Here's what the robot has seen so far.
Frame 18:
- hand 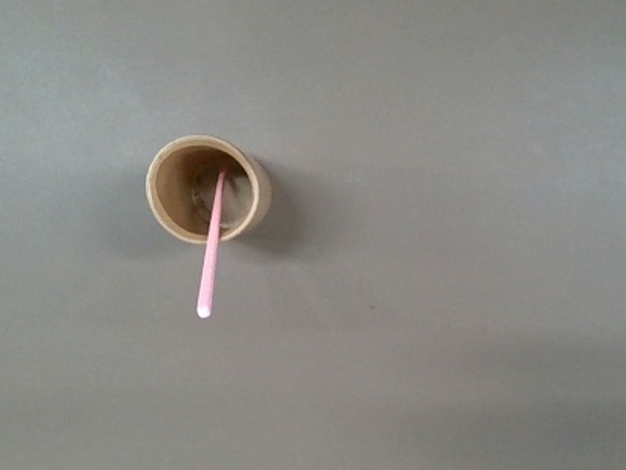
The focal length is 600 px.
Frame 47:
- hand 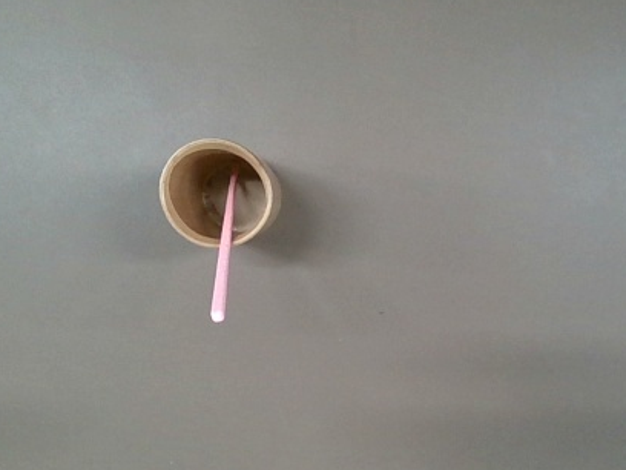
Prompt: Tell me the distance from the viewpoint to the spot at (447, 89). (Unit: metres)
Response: 0.550

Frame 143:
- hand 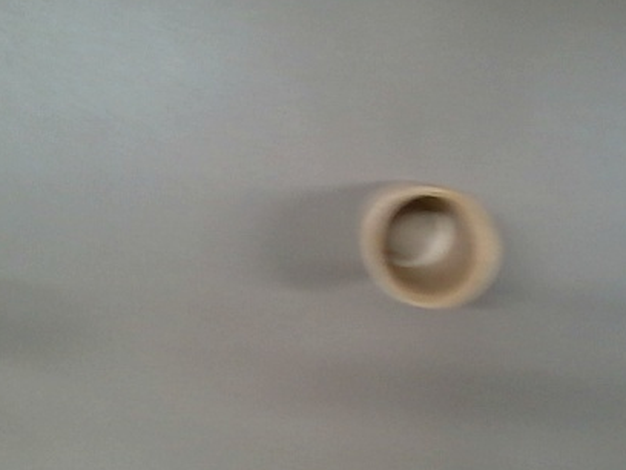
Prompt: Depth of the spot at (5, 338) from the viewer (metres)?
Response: 0.528

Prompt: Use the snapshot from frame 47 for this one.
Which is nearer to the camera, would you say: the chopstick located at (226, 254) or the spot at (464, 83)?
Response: chopstick located at (226, 254)

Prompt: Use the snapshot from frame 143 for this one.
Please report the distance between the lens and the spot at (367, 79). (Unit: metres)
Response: 0.491

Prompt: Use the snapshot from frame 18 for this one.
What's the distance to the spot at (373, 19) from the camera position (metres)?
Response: 0.549

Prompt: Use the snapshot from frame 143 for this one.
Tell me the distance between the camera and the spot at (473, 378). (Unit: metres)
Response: 0.519

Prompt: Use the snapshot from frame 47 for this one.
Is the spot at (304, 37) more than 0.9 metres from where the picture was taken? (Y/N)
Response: N

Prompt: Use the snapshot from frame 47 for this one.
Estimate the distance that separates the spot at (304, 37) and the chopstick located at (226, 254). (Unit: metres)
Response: 0.250

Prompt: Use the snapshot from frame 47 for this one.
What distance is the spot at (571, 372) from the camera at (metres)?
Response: 0.559

